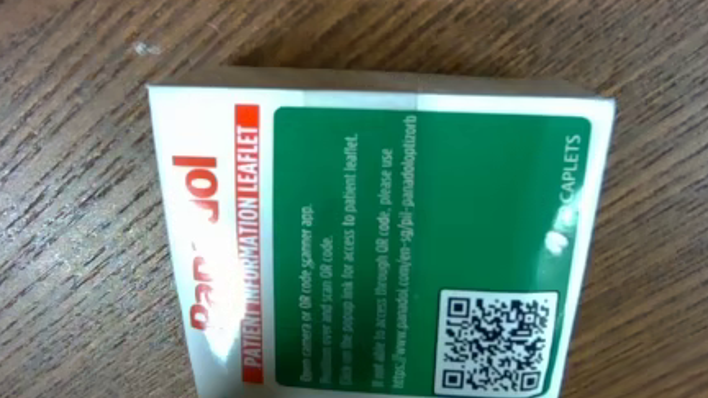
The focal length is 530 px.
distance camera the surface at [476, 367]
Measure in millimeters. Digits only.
64

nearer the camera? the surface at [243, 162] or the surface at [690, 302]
surface at [243, 162]

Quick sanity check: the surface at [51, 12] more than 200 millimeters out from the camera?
no

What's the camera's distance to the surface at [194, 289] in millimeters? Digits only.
66

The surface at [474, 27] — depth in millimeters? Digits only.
79

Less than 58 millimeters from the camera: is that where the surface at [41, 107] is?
no

